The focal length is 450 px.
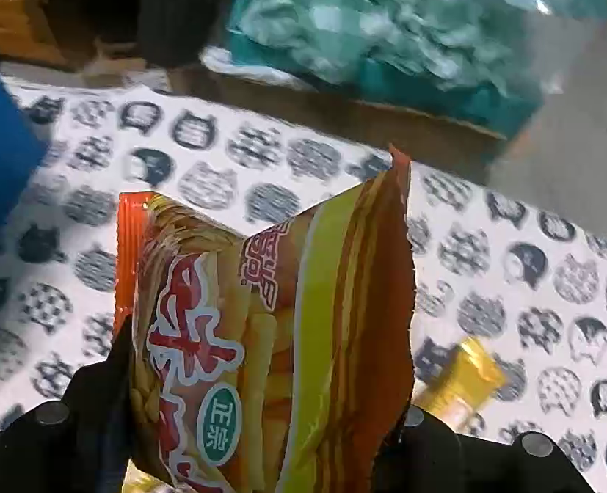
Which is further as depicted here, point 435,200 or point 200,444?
point 435,200

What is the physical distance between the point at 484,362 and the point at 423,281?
77 mm

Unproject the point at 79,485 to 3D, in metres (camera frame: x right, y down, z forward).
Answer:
(-0.036, 0.042, 0.063)

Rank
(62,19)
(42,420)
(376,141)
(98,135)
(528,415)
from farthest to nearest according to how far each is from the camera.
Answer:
1. (62,19)
2. (376,141)
3. (98,135)
4. (528,415)
5. (42,420)

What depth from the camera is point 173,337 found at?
0.288ft

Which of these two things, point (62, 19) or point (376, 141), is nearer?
point (376, 141)

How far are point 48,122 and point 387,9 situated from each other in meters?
0.340

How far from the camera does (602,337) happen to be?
31.6 centimetres

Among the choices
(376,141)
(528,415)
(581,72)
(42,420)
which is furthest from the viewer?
(581,72)

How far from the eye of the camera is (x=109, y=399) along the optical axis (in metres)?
0.083

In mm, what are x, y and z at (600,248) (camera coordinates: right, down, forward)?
(257, 6, 328)

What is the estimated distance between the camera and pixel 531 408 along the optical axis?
301mm

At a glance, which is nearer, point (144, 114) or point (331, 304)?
point (331, 304)

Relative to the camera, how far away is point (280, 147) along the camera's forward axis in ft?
1.146

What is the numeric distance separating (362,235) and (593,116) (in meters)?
1.199

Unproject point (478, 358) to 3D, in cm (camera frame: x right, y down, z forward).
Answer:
(12.7, 8.0, 30.1)

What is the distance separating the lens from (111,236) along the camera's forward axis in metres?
0.318

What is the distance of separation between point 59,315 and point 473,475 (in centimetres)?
29.8

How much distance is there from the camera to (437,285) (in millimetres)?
334

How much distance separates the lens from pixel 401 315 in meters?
0.074

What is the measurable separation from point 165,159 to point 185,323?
28.6 cm

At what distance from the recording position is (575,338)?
318mm

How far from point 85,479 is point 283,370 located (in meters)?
0.040
